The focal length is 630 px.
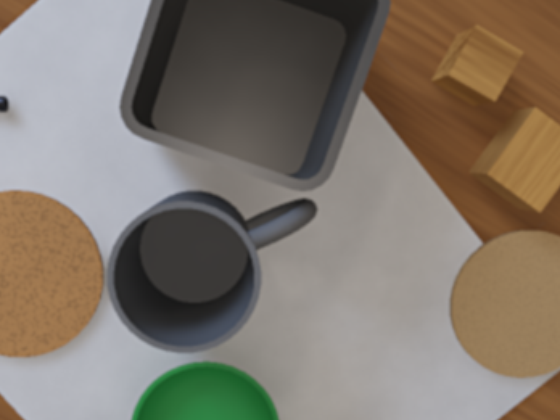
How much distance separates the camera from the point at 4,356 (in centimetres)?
36.7

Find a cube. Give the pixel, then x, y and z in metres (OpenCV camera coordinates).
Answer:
(477, 66), at (0.105, -0.076, 0.349)

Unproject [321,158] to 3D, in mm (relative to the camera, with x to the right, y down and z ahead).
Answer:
(19, -24, 306)

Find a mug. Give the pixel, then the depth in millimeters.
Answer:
(193, 267), 369 millimeters

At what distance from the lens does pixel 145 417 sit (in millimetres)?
365

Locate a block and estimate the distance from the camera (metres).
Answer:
(528, 160), 0.359 metres

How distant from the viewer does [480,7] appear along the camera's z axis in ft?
1.236

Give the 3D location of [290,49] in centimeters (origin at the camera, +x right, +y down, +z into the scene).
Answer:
(0.5, -9.1, 36.4)

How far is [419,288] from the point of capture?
386 millimetres

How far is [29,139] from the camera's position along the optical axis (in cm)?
35.9

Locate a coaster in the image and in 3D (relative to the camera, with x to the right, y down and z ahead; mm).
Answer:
(16, 274), at (-155, 38, 360)

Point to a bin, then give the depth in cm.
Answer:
(253, 52), 36.3 cm

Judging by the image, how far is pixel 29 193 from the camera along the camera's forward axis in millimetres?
357

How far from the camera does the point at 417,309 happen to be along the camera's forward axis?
0.387 meters

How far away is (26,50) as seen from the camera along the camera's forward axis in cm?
35.5
